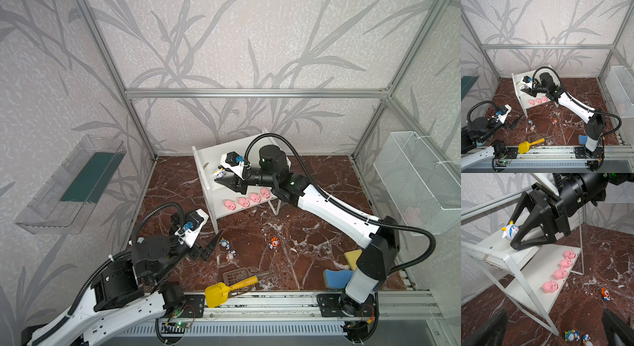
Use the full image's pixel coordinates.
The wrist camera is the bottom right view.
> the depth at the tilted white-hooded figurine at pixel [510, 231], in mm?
In this image, the depth of the tilted white-hooded figurine at pixel [510, 231] is roughly 166 mm.
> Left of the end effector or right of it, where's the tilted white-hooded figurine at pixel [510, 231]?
Relative to the end effector, the tilted white-hooded figurine at pixel [510, 231] falls on the left.
